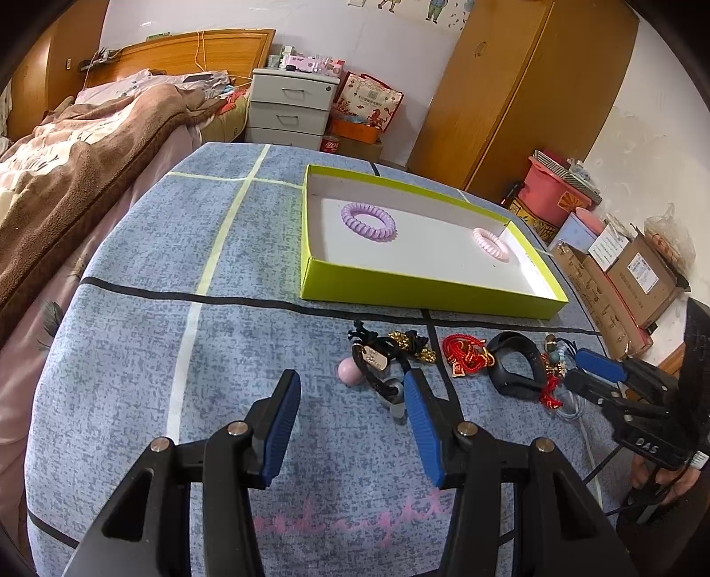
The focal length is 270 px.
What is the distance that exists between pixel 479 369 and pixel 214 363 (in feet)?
0.536

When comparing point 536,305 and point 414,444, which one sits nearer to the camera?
point 414,444

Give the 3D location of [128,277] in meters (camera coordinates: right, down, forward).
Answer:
(-0.150, -0.019, 0.138)

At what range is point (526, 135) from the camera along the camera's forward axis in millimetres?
781

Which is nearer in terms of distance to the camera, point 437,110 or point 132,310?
point 132,310

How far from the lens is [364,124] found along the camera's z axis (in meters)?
1.320

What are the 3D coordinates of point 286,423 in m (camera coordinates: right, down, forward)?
(-0.023, 0.042, 0.089)

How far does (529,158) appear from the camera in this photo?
2.763 ft

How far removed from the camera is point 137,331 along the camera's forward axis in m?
0.120

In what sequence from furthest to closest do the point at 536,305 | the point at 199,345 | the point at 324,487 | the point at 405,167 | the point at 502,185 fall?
the point at 405,167, the point at 502,185, the point at 536,305, the point at 199,345, the point at 324,487

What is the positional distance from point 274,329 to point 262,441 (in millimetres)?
88

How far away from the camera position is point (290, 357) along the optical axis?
0.475ft

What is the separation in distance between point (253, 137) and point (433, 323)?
1320 millimetres

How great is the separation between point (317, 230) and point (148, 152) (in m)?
0.518

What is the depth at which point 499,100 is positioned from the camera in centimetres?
72.9

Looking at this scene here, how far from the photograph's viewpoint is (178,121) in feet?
1.533

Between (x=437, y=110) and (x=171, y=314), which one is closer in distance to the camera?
(x=171, y=314)

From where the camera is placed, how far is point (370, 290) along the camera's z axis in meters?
0.173

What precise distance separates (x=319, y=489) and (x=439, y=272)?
0.646ft

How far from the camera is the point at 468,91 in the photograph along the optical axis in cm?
92.8

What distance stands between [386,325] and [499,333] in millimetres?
108

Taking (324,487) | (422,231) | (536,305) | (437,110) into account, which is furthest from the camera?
(437,110)

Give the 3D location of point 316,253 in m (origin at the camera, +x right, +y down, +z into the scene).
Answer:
(-0.026, -0.039, 0.204)
